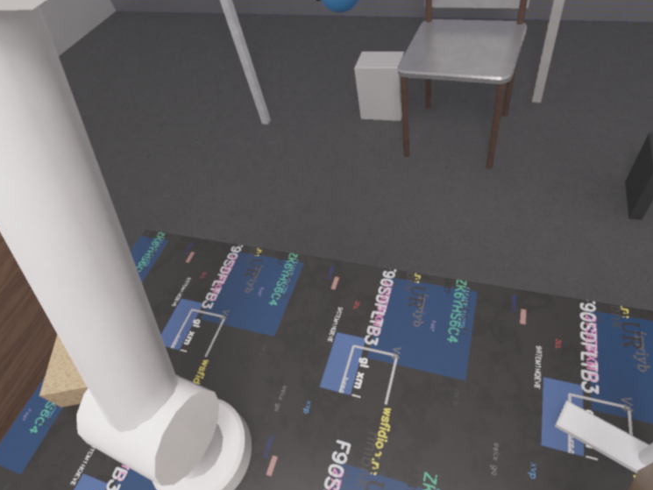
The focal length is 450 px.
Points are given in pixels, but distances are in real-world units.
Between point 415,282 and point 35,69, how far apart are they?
511 mm

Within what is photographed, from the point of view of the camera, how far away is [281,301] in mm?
649

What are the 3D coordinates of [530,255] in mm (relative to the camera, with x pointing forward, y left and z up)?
(1706, -772, -39)

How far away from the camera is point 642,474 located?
0.389 metres

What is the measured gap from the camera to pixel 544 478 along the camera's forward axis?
1.527ft

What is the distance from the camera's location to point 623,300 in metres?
1.540

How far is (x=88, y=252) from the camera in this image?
0.925ft

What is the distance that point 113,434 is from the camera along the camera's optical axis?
1.265ft

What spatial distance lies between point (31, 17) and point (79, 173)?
0.273 ft

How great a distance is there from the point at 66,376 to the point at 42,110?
46.5 centimetres

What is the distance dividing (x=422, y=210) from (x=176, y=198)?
1223mm

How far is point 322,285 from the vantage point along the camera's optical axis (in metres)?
0.655

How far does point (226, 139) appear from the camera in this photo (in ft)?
8.146

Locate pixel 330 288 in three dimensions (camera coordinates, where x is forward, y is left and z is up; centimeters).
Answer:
(64.9, -0.5, -6.3)

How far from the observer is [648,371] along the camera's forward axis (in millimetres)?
511

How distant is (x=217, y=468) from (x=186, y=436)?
0.113 m

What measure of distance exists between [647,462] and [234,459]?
0.416 m

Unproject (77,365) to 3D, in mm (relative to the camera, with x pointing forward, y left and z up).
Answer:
(340, 191, -93)
